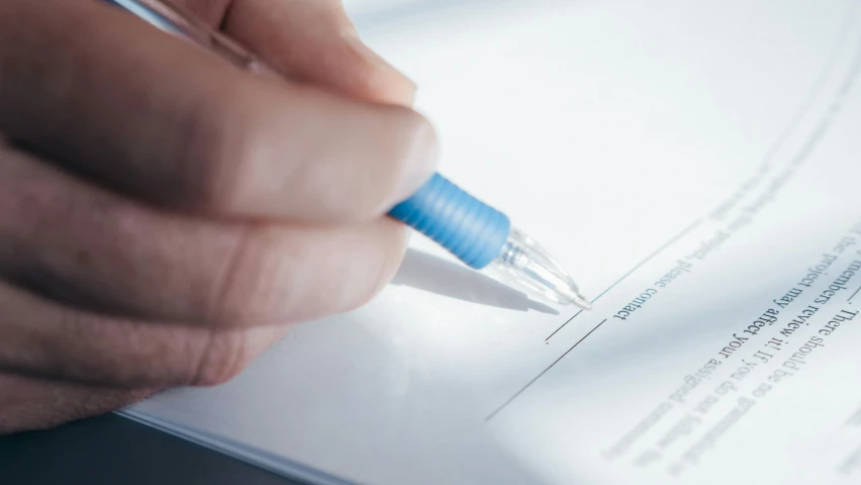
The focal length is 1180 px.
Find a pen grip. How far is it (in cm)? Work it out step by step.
Pixel: (455, 221)
Edges: (408, 198), (502, 245)
Apparent size = √((502 - 408)² + (245 - 198)²) = 105 px
Real size ≈ 1.7 cm
Depth = focal length × real size / apparent size = 1180 × 1.7 / 105 = 19.1 cm
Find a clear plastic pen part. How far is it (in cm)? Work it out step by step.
Pixel: (535, 272)
Edges: (501, 251), (590, 307)
Apparent size = √((590 - 501)² + (307 - 251)²) = 105 px
Real size ≈ 1.7 cm
Depth = focal length × real size / apparent size = 1180 × 1.7 / 105 = 19.1 cm
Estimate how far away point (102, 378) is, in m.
0.180
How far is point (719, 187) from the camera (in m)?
0.227
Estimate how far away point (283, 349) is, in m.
0.193
